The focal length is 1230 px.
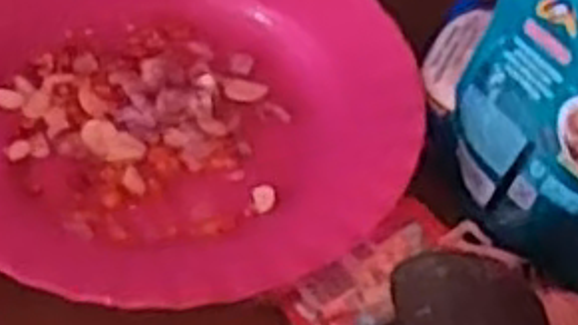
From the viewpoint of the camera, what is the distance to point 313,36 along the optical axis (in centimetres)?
56.1

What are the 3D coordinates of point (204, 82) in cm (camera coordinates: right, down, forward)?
(-3.8, -3.6, 54.5)

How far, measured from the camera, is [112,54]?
556 millimetres

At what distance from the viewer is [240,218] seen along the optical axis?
50.2 cm

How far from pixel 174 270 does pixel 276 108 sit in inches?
4.26

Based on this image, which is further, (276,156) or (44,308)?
(276,156)

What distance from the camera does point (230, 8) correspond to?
1.886ft

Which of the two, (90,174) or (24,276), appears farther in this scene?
(90,174)

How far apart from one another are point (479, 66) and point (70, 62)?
0.182 m

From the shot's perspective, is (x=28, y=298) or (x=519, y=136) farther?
(x=519, y=136)

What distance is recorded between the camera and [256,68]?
0.557 metres

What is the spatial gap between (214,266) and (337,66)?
12.8cm

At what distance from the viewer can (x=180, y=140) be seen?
526 mm

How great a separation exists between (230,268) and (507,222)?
4.45 inches

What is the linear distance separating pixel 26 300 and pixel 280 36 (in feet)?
0.617

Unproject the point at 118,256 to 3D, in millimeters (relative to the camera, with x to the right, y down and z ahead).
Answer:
(-66, 36, 471)

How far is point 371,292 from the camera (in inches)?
19.10

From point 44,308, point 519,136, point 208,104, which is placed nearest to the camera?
point 44,308

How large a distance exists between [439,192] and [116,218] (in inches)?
5.33

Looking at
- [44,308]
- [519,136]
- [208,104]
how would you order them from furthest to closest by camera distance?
[208,104] > [519,136] > [44,308]

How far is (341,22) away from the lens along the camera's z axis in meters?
0.561

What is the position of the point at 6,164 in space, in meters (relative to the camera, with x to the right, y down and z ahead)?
(-0.119, 0.001, 0.509)

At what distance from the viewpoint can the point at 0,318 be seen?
0.440m
